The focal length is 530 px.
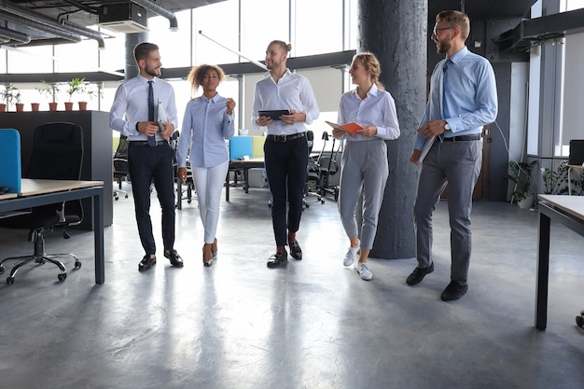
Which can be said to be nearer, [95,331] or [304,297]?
[95,331]

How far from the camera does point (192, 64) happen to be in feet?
43.8

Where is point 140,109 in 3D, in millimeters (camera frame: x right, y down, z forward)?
(-1128, -631, 3932)

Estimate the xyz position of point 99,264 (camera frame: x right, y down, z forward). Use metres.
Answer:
(-1.34, 0.49, 3.67)

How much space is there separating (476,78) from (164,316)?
2331mm

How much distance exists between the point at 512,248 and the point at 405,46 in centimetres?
221

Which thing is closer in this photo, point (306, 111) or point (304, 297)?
point (304, 297)

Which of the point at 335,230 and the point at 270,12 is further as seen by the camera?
the point at 270,12

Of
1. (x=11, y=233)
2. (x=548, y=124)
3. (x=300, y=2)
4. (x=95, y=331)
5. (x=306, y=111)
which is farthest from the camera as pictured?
(x=300, y=2)

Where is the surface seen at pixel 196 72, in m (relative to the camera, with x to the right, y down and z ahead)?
(-0.73, -0.94, 4.05)

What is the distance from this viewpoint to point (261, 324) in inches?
113

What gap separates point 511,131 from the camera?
373 inches

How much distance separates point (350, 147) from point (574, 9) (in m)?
5.77

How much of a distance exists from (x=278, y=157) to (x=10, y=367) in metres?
2.31

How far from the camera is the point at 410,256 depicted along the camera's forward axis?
4594mm

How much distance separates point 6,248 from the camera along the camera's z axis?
16.2 ft

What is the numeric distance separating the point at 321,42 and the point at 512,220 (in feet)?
20.8

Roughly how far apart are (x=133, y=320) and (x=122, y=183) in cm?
1042

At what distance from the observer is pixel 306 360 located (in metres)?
2.39

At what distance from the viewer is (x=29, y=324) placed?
9.39 feet

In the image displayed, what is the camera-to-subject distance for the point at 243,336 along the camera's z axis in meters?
2.69

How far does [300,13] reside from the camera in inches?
465

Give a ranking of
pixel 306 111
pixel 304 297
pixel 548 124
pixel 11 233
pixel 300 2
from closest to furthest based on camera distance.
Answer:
pixel 304 297 → pixel 306 111 → pixel 11 233 → pixel 548 124 → pixel 300 2
